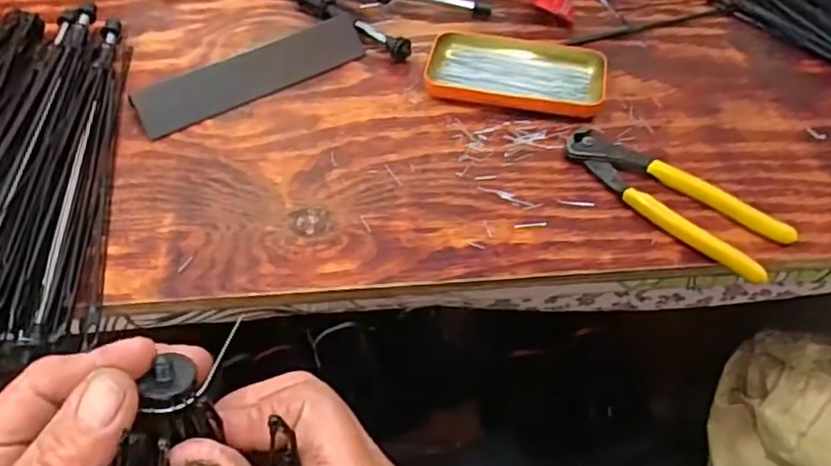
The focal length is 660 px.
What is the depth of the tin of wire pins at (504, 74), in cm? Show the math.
Opposite edges: (425, 61), (607, 87)
Real span across the view ≈ 15.4 cm
Span in the image = √((607 − 425)² + (87 − 61)²) = 184 px
Depth = focal length × real span ÷ span in the image = 660 × 15.4 ÷ 184 = 55.2 cm
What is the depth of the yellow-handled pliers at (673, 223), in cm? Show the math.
Opposite edges: (576, 130), (788, 244)
Real span across the view ≈ 17.3 cm
Span in the image = √((788 − 576)² + (244 − 130)²) = 241 px
Depth = focal length × real span ÷ span in the image = 660 × 17.3 ÷ 241 = 47.4 cm
